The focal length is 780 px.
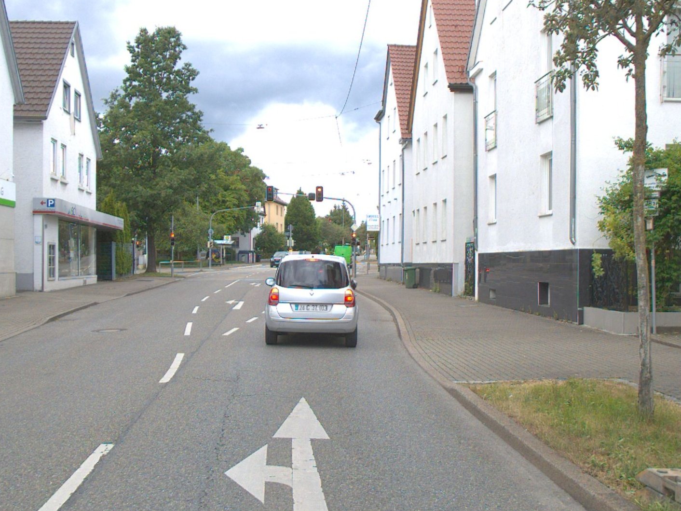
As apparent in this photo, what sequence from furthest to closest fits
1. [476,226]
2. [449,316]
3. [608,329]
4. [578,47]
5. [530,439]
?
[476,226]
[449,316]
[608,329]
[578,47]
[530,439]

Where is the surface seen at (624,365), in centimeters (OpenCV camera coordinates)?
(399, 147, 1111)

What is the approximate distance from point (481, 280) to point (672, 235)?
9.99 metres

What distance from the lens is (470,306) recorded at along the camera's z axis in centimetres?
2293

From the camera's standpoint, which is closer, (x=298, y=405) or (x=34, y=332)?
(x=298, y=405)

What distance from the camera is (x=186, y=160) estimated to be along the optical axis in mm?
58342

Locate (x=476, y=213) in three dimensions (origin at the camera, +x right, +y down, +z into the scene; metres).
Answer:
(4.36, -1.29, 25.26)

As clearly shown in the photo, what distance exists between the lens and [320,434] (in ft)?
22.6

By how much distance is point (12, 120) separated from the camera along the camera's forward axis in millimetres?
26878

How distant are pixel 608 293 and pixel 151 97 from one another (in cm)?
4753

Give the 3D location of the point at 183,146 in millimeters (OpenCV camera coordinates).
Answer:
(-12915, -8523, 63568)

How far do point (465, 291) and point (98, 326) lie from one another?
45.6 ft

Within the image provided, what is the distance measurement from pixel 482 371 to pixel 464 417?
2957 mm

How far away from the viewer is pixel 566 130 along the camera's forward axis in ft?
58.3

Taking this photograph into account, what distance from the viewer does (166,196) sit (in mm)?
53372

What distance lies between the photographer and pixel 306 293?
43.1 ft

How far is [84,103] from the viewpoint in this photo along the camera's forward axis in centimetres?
3712

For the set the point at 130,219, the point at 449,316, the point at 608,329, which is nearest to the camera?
the point at 608,329

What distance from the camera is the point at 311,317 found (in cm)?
1310

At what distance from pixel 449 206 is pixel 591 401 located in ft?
70.2

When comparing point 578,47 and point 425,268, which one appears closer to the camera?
point 578,47

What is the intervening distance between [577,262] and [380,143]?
1313 inches

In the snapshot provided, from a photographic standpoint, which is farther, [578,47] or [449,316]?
[449,316]
